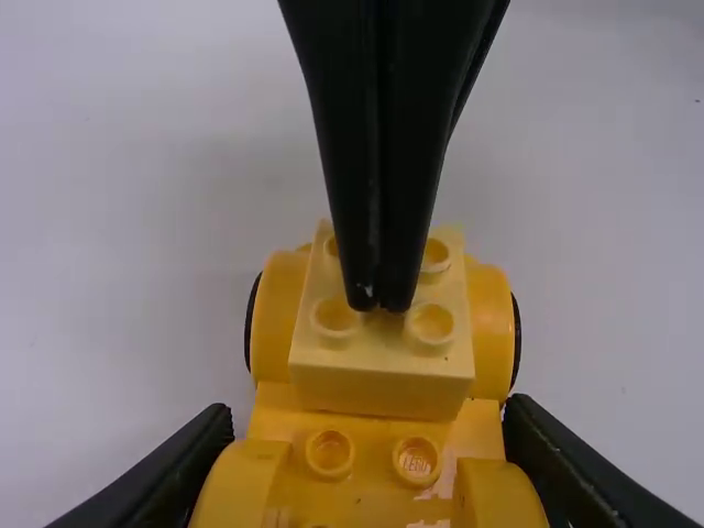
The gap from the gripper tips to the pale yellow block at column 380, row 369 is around 1.0 in.
